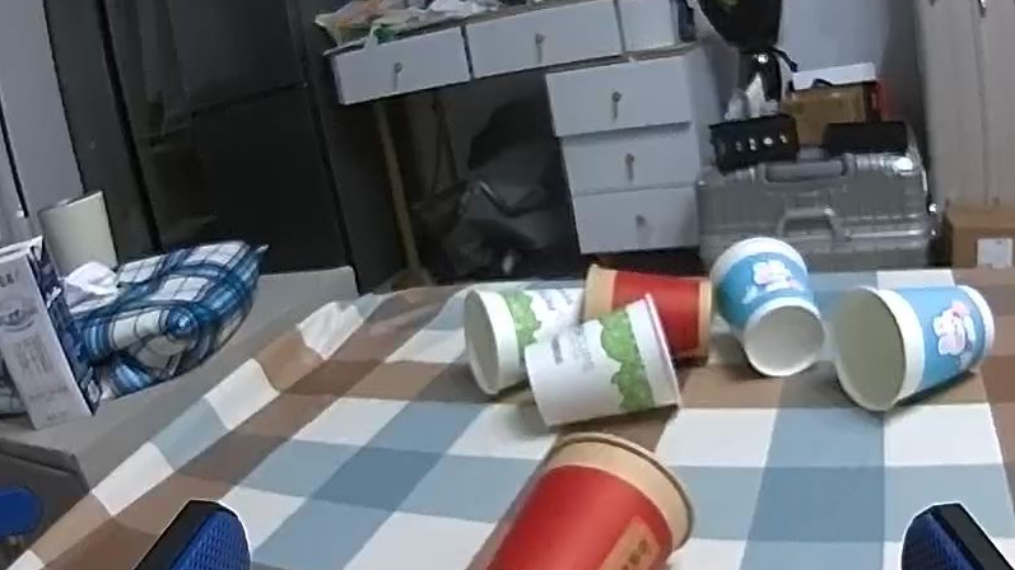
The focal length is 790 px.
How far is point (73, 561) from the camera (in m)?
0.378
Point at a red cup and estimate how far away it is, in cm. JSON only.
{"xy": [603, 513], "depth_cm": 29.1}
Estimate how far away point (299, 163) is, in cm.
210.4
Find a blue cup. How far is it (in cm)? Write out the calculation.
Location: (764, 300)
Opposite edges: (724, 320), (811, 295)
Span in the image = sqrt((811 - 724)^2 + (320 - 295)^2) = 91 px
Real span ≈ 5.8 cm
Depth = focal length * real span / span in the image = 790 * 5.8 / 91 = 50.4 cm
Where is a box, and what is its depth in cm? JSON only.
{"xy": [15, 284], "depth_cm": 43.3}
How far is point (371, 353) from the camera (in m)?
0.644
